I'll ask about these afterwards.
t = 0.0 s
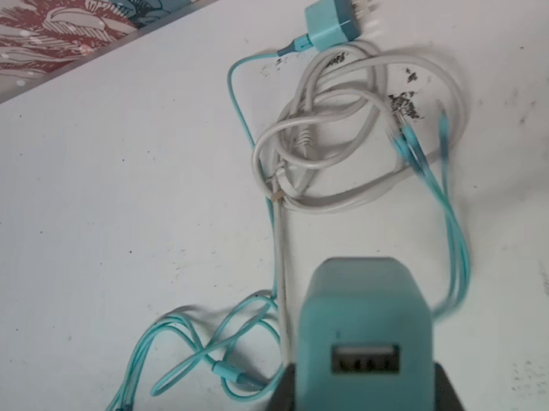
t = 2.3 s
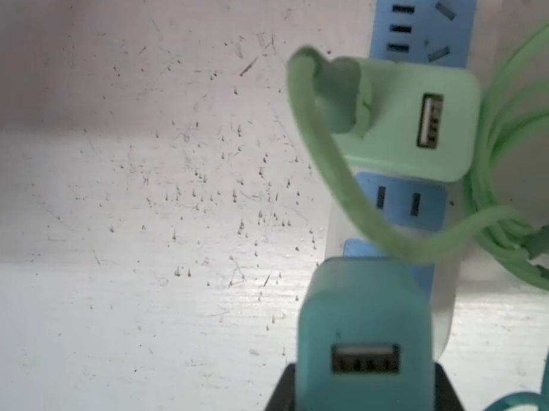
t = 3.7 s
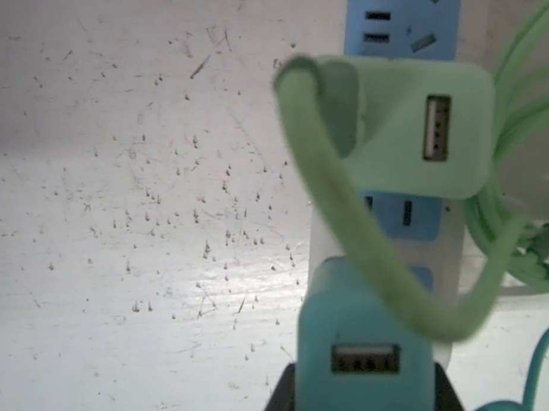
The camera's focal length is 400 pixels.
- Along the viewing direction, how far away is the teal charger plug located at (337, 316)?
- approximately 3.0 inches
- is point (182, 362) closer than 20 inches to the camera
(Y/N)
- Y
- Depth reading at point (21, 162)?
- approximately 7.9 inches
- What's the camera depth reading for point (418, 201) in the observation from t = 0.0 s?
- approximately 11.6 inches
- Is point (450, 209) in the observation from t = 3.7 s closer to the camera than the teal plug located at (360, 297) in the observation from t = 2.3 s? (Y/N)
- N
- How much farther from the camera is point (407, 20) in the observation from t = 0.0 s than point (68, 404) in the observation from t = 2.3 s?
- 2.8 inches
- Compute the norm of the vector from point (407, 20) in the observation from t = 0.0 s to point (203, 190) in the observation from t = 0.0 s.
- approximately 9.7 inches
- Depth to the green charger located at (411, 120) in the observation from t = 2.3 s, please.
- approximately 3.5 inches
